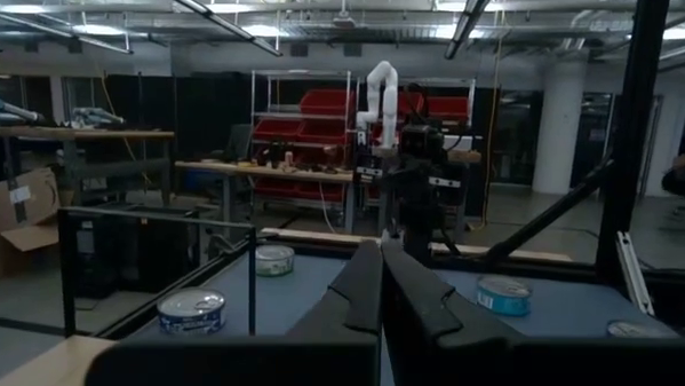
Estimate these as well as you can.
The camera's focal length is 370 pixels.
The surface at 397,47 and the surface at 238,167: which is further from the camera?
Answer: The surface at 397,47
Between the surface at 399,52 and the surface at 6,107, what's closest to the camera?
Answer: The surface at 6,107
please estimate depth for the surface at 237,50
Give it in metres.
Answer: 4.94 m
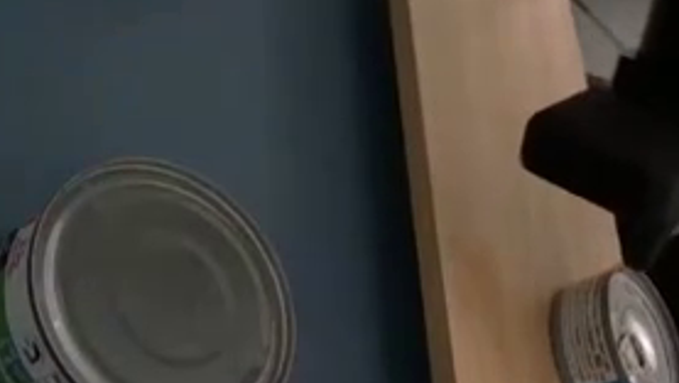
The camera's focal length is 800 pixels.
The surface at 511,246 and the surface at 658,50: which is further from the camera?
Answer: The surface at 511,246
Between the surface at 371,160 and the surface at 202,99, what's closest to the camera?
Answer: The surface at 202,99
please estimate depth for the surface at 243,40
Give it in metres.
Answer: 0.37 m
